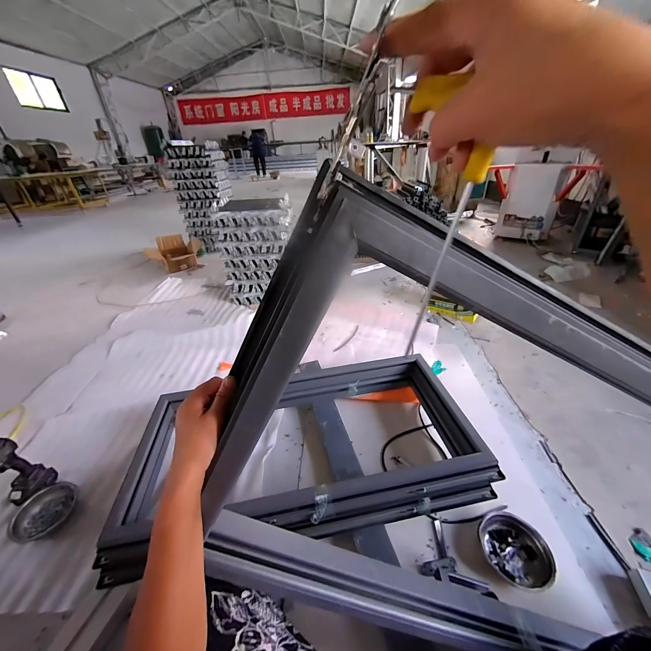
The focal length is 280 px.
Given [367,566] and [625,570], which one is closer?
[367,566]

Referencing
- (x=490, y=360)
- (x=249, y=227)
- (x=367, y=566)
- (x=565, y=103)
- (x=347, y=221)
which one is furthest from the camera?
(x=249, y=227)

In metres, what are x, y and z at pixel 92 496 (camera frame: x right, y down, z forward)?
(-0.863, 0.633, 1.053)

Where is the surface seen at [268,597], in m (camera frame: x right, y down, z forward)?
(-0.089, 0.427, 0.445)

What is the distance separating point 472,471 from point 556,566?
0.287 meters

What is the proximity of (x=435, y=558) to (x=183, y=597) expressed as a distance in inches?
31.79

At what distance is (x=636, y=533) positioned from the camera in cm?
84.3

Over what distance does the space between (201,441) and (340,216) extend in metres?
0.284

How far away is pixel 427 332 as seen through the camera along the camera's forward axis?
1730 millimetres

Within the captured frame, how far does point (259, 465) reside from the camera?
3.428ft

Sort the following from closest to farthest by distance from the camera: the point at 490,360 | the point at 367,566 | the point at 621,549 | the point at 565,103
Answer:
the point at 565,103 < the point at 367,566 < the point at 621,549 < the point at 490,360

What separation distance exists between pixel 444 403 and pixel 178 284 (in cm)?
243.7

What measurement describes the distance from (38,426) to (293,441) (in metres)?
1.221

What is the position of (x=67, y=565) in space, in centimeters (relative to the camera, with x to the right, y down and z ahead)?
(-77.3, 71.8, 85.0)

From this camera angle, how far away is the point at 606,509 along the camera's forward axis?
939mm

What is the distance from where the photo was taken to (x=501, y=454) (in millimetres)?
1117

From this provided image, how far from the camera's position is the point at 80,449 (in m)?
1.232

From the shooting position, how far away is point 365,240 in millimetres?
251

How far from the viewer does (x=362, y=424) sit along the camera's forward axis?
3.986 ft

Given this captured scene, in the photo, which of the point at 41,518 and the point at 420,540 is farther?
the point at 41,518

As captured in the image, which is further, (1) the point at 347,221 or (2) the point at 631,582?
(2) the point at 631,582

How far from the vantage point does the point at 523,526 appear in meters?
0.847

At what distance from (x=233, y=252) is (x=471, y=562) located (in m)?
1.999
